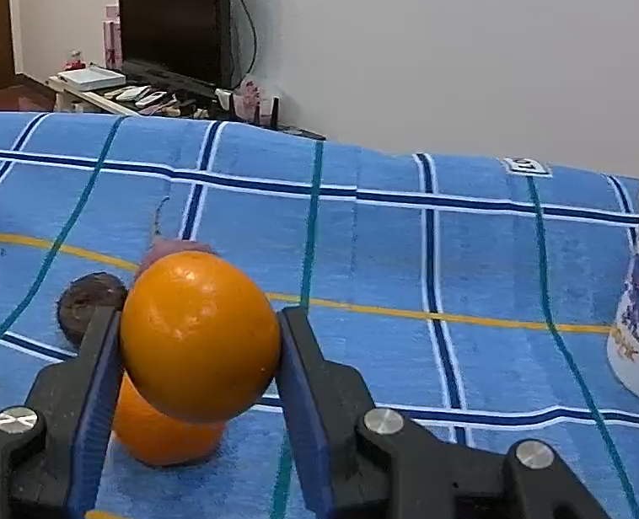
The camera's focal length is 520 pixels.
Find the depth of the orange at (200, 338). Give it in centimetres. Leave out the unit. 10.0
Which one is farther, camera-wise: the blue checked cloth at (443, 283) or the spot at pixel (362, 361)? blue checked cloth at (443, 283)
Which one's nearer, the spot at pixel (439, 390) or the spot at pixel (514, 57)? spot at pixel (439, 390)
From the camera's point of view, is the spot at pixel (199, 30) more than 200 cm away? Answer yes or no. no
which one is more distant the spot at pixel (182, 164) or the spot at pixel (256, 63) spot at pixel (256, 63)
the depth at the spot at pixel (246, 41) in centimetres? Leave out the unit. 173.8
